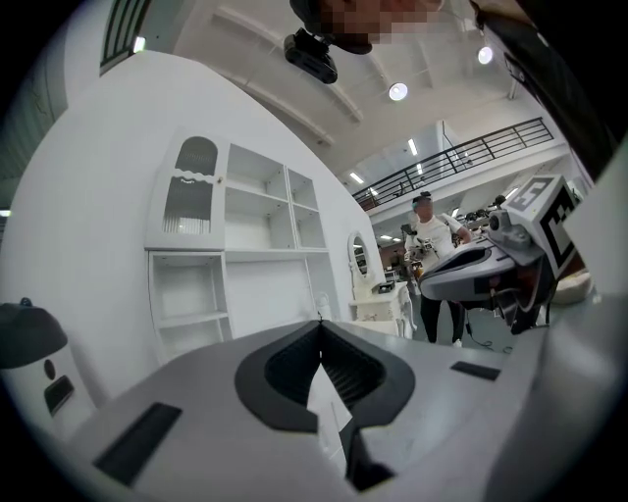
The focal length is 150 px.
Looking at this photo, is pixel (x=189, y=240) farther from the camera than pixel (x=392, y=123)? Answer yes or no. No.
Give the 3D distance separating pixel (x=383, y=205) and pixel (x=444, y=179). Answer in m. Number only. 1.98
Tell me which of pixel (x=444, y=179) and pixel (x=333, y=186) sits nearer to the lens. pixel (x=333, y=186)
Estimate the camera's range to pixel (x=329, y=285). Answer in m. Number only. 1.07
